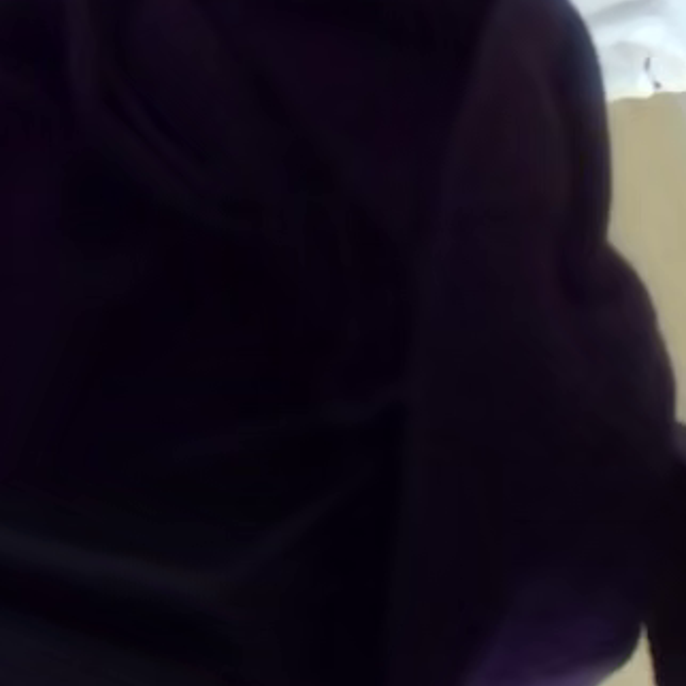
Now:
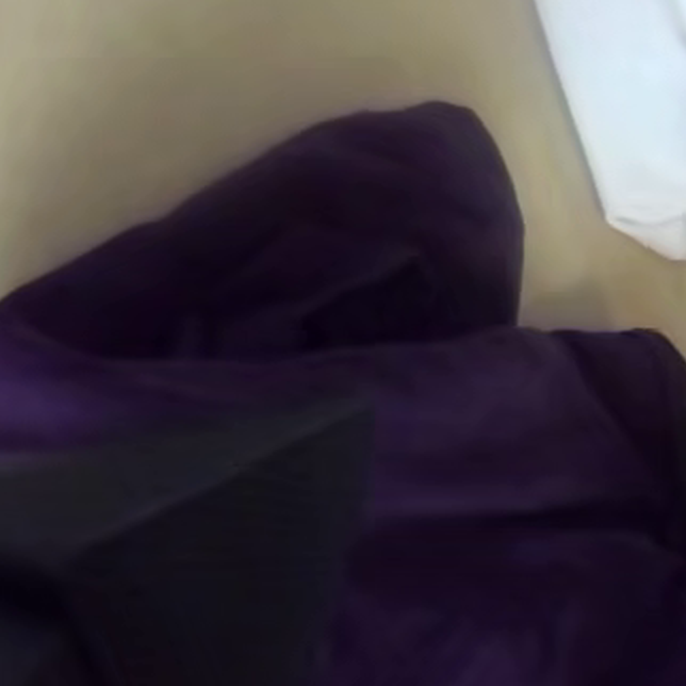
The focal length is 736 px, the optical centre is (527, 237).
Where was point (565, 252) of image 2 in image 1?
hidden
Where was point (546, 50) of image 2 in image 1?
out of view
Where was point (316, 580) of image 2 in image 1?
on the gripper
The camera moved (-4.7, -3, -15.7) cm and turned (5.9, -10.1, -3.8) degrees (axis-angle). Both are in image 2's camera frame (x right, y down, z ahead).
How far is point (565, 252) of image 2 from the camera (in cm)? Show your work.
Same point in image 1: hidden, so can't triangulate
Depth ≈ 34.8 cm
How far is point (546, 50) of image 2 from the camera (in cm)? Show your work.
Same point in image 1: out of view, so can't triangulate
Depth ≈ 39.0 cm
